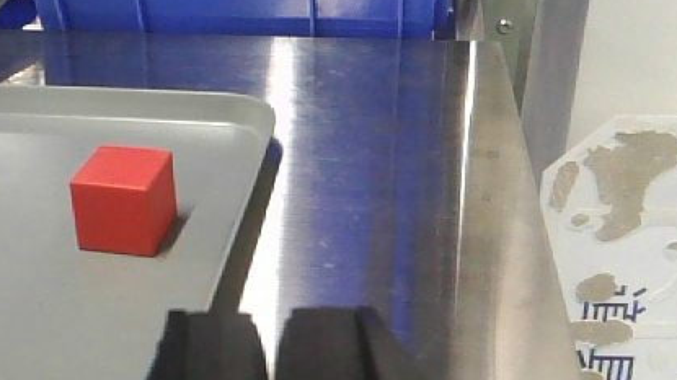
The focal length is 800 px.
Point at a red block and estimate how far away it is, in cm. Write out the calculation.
Pixel: (121, 199)
Edges: (123, 147), (123, 253)
Apparent size = 253 - 147 = 106 px
Actual size ≈ 4.7 cm
Distance = focal length * actual size / apparent size = 800 * 4.7 / 106 = 35.5 cm
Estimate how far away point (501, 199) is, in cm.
38.7
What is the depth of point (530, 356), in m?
0.29
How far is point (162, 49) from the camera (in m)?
0.58
